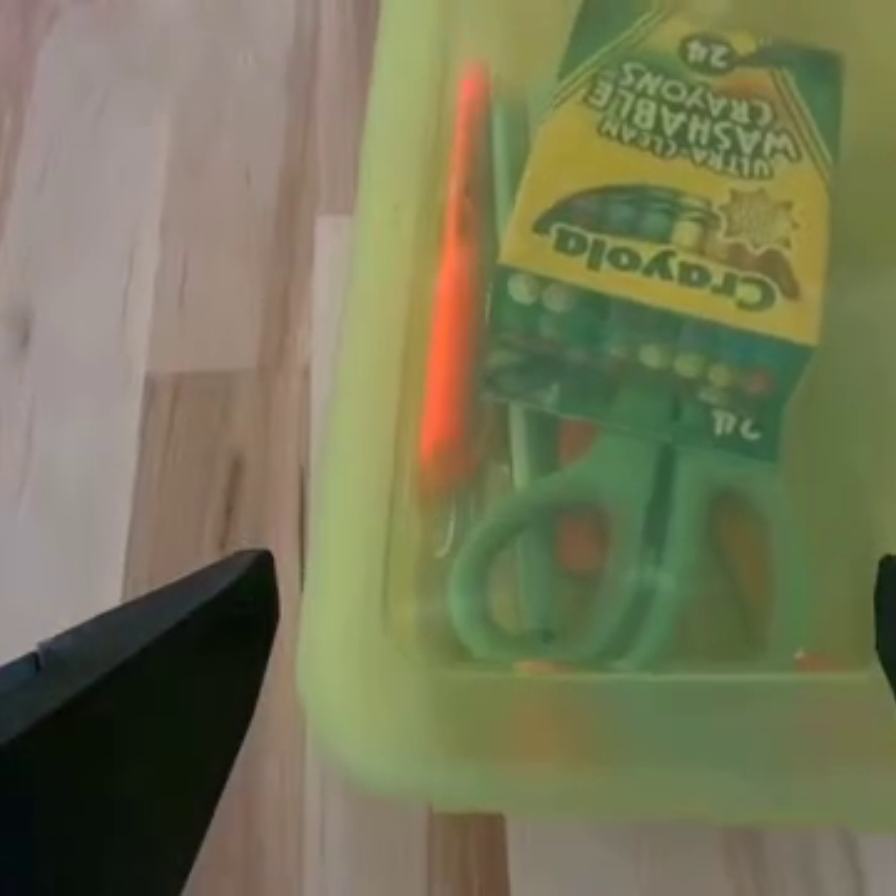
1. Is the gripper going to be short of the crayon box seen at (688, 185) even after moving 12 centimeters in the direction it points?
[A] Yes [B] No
[B] No
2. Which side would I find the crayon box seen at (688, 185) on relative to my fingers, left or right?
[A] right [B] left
[A] right
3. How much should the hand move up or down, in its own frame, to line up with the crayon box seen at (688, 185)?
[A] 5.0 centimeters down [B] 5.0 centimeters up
[B] 5.0 centimeters up
